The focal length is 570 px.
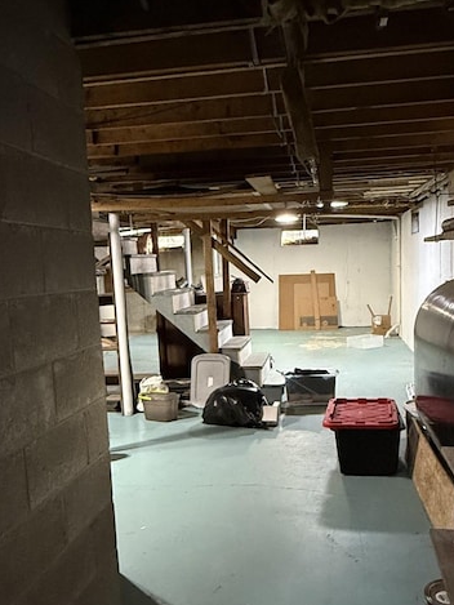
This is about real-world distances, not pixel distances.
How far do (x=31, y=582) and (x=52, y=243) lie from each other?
0.93 metres

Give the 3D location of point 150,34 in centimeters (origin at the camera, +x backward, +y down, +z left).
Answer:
(-181, -81, 23)

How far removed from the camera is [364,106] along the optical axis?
2766mm

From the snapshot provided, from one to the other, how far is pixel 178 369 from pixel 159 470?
8.98 ft

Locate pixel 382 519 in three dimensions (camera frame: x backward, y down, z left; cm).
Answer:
(-298, 118, -85)

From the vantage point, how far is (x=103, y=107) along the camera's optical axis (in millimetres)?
2862

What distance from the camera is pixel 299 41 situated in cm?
186

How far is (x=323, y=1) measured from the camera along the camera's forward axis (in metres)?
1.58

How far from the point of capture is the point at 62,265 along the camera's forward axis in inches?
68.7

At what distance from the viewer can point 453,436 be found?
8.73 feet

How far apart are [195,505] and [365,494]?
1.03 meters

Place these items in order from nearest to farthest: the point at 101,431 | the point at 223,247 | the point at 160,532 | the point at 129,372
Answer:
1. the point at 101,431
2. the point at 160,532
3. the point at 129,372
4. the point at 223,247

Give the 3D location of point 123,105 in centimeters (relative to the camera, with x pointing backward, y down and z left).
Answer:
(-280, -93, 49)

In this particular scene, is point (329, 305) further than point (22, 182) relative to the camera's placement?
Yes

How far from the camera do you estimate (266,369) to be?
596 cm

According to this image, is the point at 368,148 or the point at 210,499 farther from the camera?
the point at 368,148

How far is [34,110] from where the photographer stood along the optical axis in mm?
1635

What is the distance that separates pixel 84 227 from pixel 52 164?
261mm

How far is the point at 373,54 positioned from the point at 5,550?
76.1 inches

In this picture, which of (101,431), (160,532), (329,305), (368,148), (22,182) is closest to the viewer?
(22,182)

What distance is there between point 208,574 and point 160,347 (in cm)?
414

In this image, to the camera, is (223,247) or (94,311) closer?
(94,311)

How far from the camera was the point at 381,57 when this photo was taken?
2420 mm
